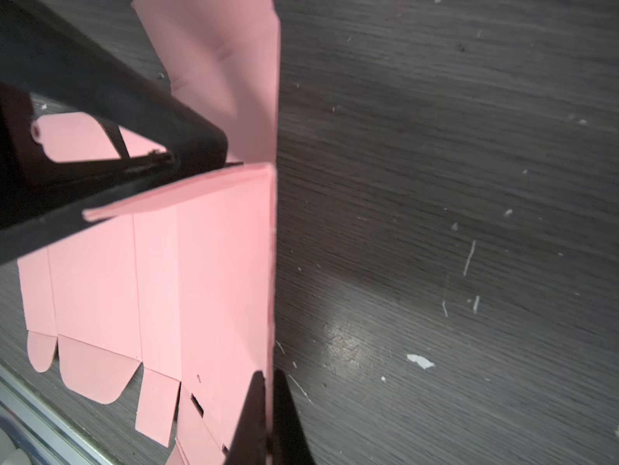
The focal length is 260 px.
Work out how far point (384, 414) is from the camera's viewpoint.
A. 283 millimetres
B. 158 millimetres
B. 158 millimetres
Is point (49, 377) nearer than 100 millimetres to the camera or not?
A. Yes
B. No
B. No
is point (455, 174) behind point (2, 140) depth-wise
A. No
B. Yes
B. Yes
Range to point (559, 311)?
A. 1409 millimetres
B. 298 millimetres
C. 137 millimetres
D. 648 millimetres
C. 137 millimetres
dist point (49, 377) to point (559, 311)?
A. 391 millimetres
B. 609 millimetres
A. 391 millimetres
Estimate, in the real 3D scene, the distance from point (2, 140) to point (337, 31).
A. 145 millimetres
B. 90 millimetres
A. 145 millimetres
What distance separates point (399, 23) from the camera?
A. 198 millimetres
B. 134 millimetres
B. 134 millimetres
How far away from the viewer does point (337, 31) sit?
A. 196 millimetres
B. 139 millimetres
B. 139 millimetres
